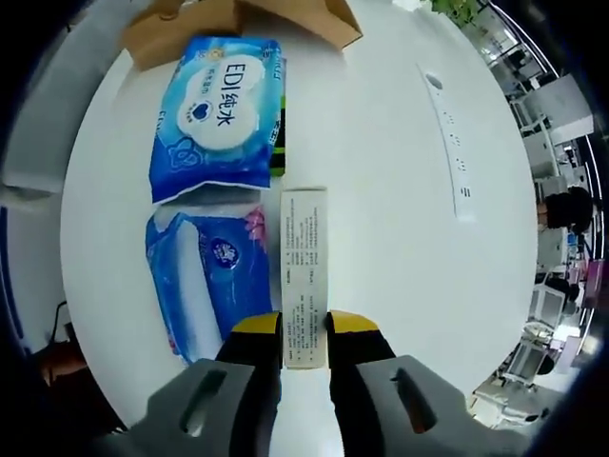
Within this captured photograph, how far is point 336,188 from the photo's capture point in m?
0.184

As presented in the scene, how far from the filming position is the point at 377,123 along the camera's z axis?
0.199m

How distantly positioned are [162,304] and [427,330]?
283mm

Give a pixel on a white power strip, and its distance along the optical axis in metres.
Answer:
[448, 144], 0.223 metres

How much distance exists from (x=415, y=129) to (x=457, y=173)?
9.2 cm

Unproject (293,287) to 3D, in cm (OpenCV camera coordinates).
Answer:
(-0.7, 3.6, 11.1)

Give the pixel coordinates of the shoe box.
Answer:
[190,24]

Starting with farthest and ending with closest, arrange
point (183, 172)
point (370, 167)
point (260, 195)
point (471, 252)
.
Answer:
point (471, 252), point (370, 167), point (260, 195), point (183, 172)

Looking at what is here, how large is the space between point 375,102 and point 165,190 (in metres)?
0.242

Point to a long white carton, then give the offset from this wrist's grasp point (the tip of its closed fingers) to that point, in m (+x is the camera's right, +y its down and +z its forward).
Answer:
[304, 247], offset (-0.011, -0.043, -0.016)

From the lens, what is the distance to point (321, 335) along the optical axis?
0.339 feet

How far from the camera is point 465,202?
0.221 m

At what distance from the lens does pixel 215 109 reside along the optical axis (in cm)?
13.3

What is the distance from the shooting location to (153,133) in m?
0.153

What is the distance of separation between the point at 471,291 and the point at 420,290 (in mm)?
128

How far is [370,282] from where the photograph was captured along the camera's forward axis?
0.606 feet

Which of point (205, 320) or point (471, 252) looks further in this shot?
point (471, 252)

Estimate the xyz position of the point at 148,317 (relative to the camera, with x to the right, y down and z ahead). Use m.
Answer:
(-0.159, 0.094, 0.141)

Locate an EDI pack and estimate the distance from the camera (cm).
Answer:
(224,114), 13.4 cm

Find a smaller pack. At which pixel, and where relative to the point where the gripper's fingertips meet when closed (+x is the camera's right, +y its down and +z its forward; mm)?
(209, 285), offset (-68, -20, -21)

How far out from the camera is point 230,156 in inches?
5.33

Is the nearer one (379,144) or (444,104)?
(379,144)
